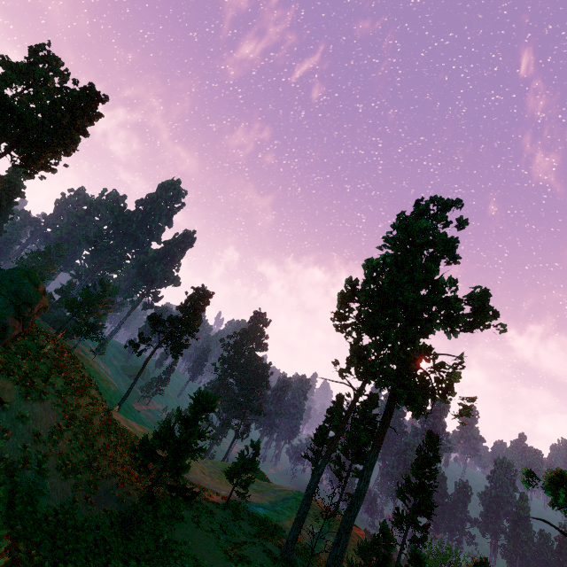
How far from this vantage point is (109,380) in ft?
202

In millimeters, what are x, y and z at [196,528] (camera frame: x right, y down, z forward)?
(-6161, 17295, 20016)

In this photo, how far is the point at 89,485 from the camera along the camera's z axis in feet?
54.4

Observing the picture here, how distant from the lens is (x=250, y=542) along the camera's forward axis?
21297mm

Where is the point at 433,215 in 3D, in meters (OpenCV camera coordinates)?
(20.08, -9.06, 37.91)

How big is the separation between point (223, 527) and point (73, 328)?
4759 centimetres

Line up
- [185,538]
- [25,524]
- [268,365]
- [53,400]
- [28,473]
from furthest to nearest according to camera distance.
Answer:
[268,365]
[185,538]
[53,400]
[28,473]
[25,524]

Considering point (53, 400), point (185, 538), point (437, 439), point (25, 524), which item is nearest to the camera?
point (25, 524)

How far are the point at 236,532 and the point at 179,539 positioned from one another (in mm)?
5542

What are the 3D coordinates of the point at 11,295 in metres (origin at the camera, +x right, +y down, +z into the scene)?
(-14.71, 0.65, 15.30)

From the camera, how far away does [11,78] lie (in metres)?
43.3

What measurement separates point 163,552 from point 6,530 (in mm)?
12072

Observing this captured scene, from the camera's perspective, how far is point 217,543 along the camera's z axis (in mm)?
19297

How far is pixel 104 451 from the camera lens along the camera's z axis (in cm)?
1938

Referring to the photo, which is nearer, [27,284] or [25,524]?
[25,524]

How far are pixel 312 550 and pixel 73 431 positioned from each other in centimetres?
1879

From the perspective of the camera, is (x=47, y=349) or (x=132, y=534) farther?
(x=47, y=349)

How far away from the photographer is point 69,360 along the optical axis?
20484 mm

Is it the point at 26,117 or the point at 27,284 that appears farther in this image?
the point at 26,117

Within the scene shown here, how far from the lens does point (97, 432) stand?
19.6 m

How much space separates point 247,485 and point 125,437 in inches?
494

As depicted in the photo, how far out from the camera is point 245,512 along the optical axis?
92.6 feet

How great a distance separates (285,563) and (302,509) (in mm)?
3596
